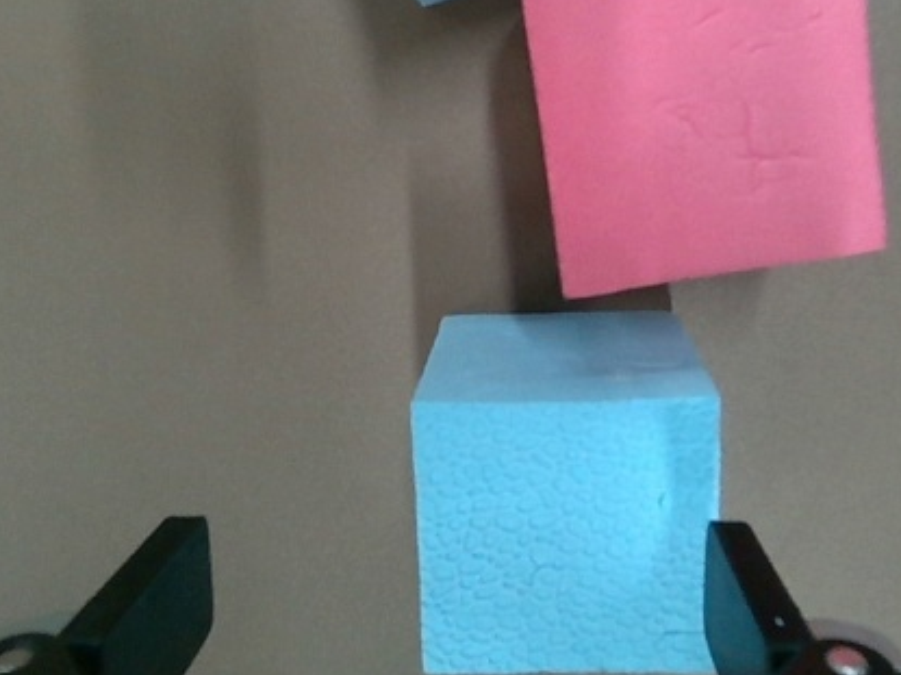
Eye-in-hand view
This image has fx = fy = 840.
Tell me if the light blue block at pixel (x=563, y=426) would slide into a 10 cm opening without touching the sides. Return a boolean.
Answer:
true
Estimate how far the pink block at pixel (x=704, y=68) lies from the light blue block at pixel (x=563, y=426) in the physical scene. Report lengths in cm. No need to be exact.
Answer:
7 cm
